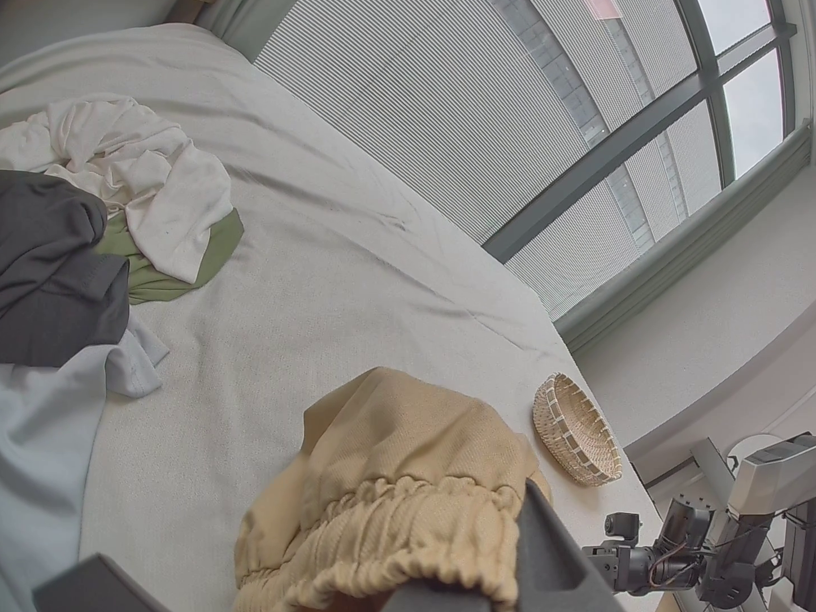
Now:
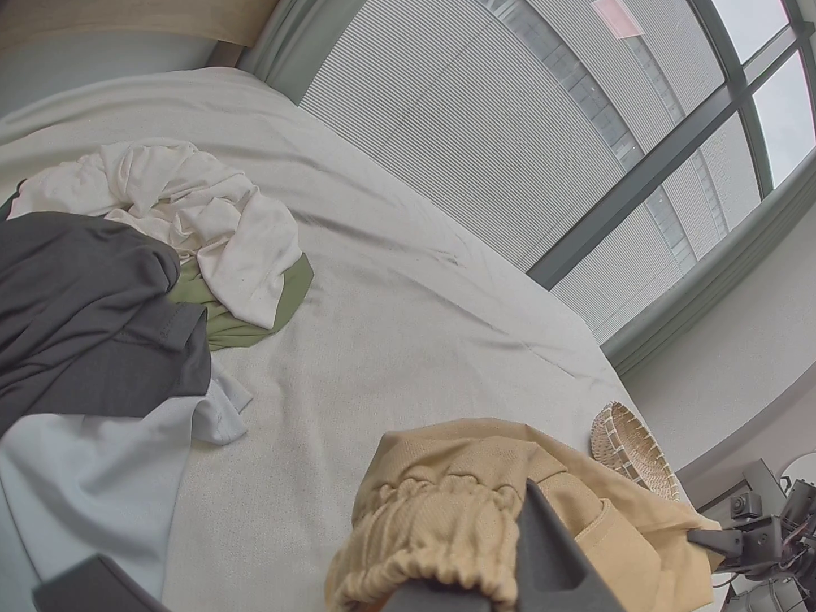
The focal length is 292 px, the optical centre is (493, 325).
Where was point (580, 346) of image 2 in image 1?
[531, 320]
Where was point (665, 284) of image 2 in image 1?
[621, 264]
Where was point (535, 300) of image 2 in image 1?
[487, 271]
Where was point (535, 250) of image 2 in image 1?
[493, 223]
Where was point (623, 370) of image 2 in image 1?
[574, 346]
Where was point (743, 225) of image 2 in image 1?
[702, 211]
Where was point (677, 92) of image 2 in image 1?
[651, 78]
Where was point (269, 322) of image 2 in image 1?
[191, 277]
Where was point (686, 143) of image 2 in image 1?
[651, 126]
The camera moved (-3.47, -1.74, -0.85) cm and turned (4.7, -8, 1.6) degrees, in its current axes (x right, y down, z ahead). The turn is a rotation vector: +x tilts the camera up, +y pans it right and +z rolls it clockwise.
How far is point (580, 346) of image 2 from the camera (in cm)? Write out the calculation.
In image 1: (531, 320)
Lens distortion: small
With the camera's turn undone = (531, 320) rotated by (-4.7, 8, -1.6) degrees = (574, 343)
Disparity in x = 574 - 580 = -6 px, too small to triangulate
Depth by eye ~ 112.2 cm
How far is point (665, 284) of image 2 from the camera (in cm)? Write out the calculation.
In image 1: (621, 264)
Lens distortion: too large to triangulate
Depth by eye ~ 169.3 cm
